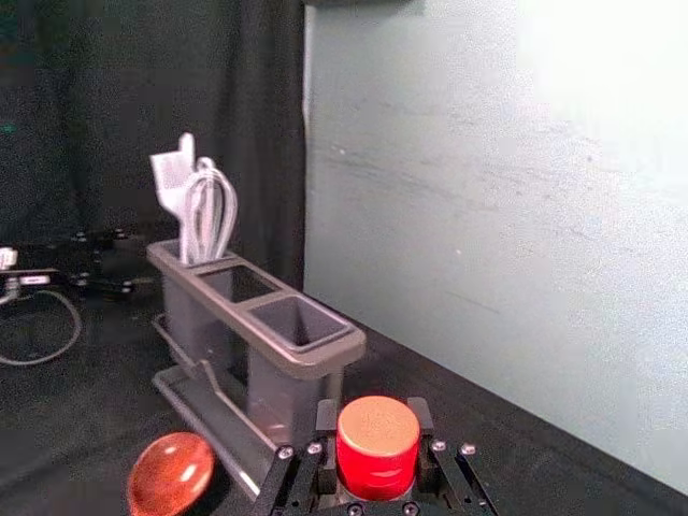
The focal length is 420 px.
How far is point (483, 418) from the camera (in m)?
0.456
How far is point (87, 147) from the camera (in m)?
0.792
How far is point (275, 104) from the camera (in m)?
0.948
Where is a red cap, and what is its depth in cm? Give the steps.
Location: (376, 446)
Edge pixels: (337, 448), (419, 448)
Size in the image = 419 - 337 = 82 px
Physical size ≈ 2.5 cm
Distance = focal length × physical size / size in the image = 420 × 2.5 / 82 = 12.8 cm
